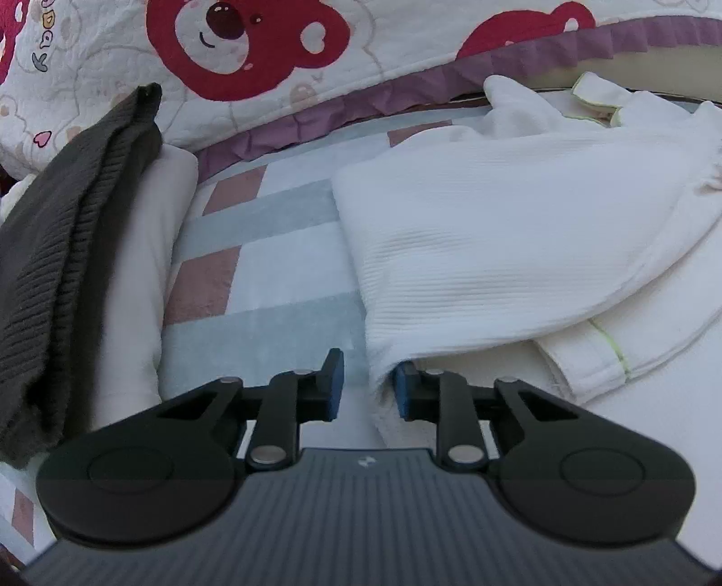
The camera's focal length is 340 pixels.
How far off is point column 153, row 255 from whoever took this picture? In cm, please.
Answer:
It's roughly 23.6 cm from the lens.
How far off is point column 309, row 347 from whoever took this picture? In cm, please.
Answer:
It's roughly 19.0 cm from the lens.
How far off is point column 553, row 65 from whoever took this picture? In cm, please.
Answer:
It's roughly 30.6 cm from the lens.
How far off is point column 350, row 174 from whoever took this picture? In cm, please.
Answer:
It's roughly 24.7 cm from the lens.
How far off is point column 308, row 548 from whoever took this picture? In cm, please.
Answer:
It's roughly 3.9 cm from the lens.
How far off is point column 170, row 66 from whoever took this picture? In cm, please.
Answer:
It's roughly 31.2 cm from the lens.
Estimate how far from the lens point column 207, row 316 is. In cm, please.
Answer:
Around 22.8 cm.
